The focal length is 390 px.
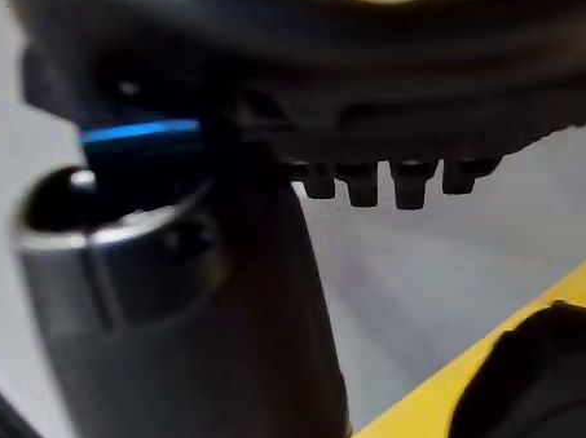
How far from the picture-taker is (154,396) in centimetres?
5.1

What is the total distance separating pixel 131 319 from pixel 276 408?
2.5cm

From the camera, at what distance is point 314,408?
6.2cm

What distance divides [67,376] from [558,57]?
0.226ft

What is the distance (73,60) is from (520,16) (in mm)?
47

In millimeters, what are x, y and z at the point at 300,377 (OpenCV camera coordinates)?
(1, 25, 60)

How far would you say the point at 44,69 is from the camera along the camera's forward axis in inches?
1.91

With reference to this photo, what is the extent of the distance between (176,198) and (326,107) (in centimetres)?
2.1

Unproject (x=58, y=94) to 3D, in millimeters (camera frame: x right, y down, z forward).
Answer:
(-27, -14, 50)

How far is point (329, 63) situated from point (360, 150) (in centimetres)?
1.7

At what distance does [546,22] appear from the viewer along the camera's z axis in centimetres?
3.8

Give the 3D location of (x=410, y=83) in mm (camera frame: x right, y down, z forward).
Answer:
(14, -16, 44)

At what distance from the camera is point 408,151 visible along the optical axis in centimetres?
6.0

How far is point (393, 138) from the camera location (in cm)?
5.6

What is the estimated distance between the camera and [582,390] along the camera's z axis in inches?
5.52

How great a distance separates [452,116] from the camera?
49mm

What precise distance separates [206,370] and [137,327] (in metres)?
0.010

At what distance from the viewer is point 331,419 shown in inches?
2.63
